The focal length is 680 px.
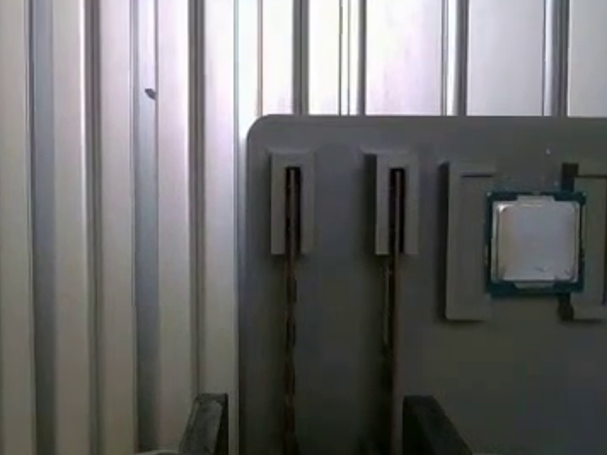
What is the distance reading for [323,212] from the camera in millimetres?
253

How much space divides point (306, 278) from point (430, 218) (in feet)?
0.169

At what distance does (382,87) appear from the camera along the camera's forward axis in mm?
258

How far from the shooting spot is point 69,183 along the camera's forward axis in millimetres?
254

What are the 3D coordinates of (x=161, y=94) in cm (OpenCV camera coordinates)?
(-5.5, -5.1, 25.4)

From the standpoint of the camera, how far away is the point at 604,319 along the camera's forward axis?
0.264m

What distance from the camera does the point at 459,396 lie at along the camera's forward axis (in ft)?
0.863

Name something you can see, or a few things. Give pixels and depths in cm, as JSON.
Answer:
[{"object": "ram", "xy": [292, 351], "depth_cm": 25.4}]

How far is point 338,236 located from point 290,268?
23 mm

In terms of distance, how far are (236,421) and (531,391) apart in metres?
0.114

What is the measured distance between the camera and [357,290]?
0.257m

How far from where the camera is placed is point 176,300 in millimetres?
261

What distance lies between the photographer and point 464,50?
25.9 centimetres

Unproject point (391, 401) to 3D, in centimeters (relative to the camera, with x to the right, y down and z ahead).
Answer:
(3.2, 6.4, 25.3)

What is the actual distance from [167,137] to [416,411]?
0.154m
